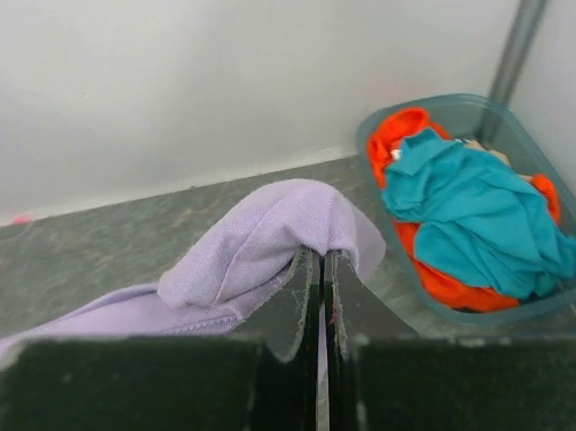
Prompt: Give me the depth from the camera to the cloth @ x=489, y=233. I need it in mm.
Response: Around 544 mm.

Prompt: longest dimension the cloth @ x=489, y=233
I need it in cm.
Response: Around 26.9 cm.

